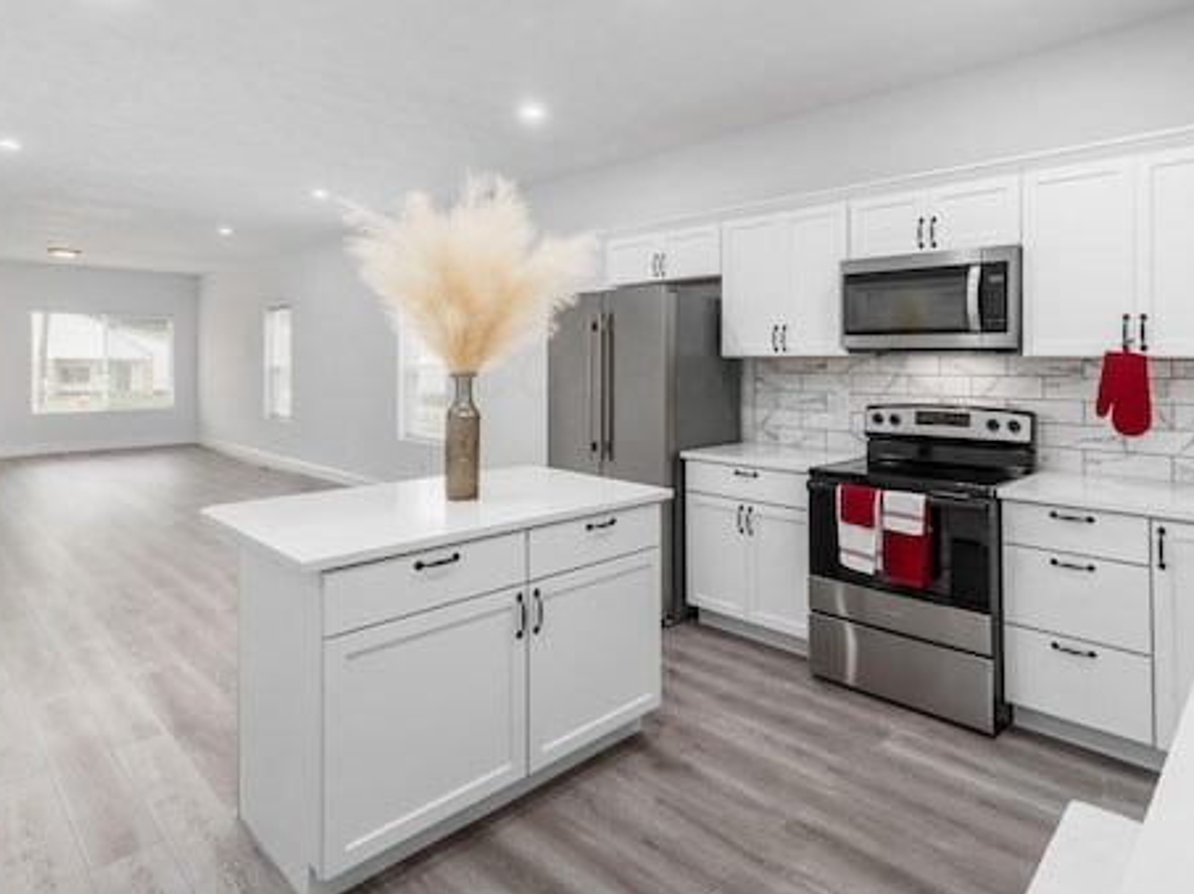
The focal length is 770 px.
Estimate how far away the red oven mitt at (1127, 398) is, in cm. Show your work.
Edge pixels: (1123, 349), (1123, 437)
Real span ~ 31.4 cm
Span in pixels = 437 - 349 = 88 px
Distance from the camera = focal length * real span / span in pixels = 770 * 31.4 / 88 = 274.8 cm
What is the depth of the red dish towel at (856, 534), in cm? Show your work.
Edge pixels: (857, 484), (860, 573)
Real span ~ 35.3 cm
Span in pixels = sqrt((860 - 857)**2 + (573 - 484)**2) = 89 px
Distance from the camera = focal length * real span / span in pixels = 770 * 35.3 / 89 = 305.4 cm
